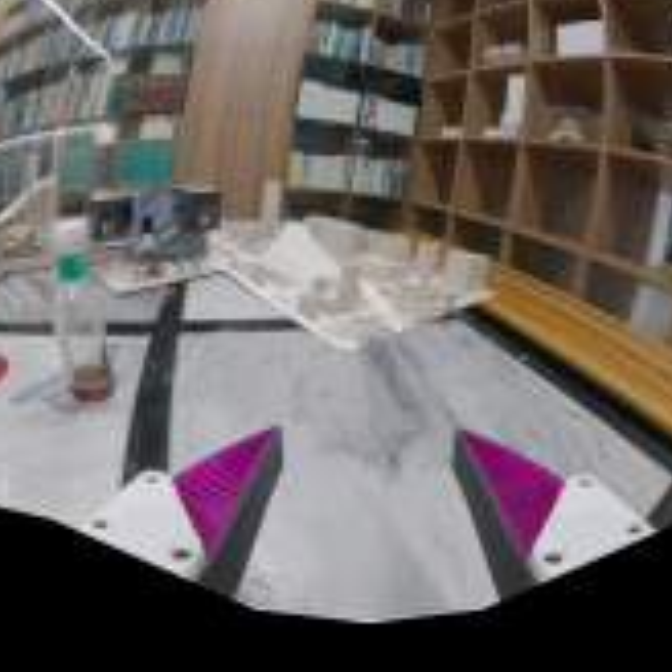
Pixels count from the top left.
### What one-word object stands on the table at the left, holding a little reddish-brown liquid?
Bottle

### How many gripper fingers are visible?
Two

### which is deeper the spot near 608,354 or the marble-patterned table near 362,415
The spot near 608,354 is further.

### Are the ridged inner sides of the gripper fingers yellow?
No, they are bright purple-magenta.

